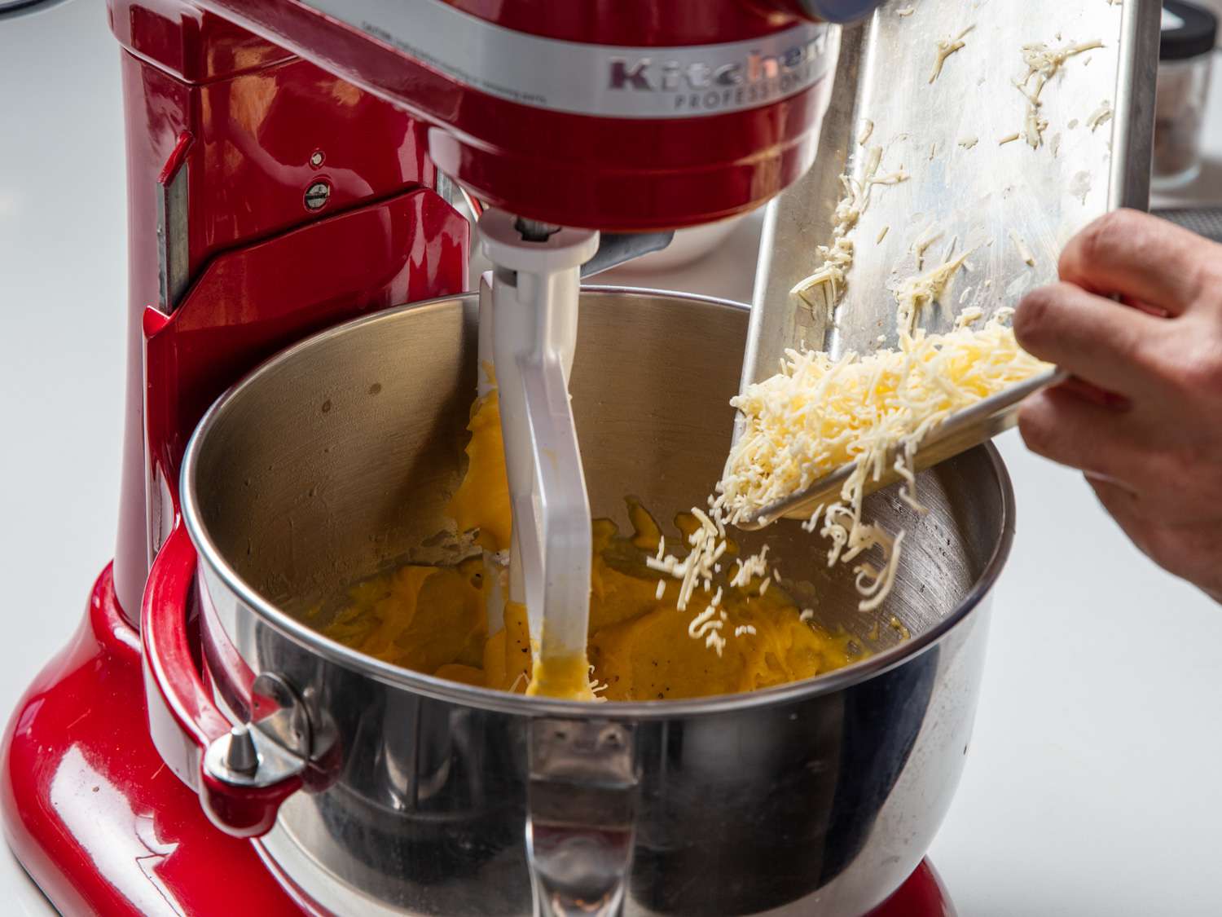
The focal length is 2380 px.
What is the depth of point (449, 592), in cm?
82.9
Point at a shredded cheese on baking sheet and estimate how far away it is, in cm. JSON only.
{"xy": [863, 427], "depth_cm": 69.1}
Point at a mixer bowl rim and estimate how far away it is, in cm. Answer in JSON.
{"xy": [522, 701], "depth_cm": 59.3}
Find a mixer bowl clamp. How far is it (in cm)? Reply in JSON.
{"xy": [202, 726], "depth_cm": 64.7}
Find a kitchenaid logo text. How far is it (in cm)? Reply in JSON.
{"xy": [723, 78], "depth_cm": 56.8}
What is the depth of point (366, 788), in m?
0.636
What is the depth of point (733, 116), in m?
0.574
